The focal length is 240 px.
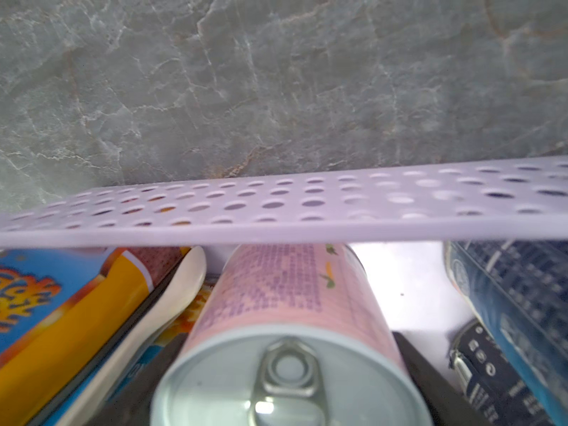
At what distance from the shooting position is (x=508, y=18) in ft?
0.324

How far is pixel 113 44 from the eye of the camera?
12.3 cm

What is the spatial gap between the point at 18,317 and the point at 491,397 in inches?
8.11

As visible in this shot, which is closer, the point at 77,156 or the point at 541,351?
the point at 541,351

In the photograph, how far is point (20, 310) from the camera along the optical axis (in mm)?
75

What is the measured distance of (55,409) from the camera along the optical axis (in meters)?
0.069

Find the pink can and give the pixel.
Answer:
(288, 288)

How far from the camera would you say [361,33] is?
0.107 m

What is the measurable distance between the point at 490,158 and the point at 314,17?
0.107 m

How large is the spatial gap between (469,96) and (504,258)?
69 mm

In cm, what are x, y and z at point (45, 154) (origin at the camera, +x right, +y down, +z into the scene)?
(-15.6, -3.6, 15.5)

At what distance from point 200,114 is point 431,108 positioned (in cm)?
11.8

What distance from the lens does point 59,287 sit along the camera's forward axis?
0.275 ft

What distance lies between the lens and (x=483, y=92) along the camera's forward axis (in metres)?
0.110

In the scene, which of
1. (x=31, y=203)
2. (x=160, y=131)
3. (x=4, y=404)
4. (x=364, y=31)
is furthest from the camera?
(x=31, y=203)

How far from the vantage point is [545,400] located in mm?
78

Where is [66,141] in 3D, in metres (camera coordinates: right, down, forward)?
(-0.137, -0.042, 0.149)
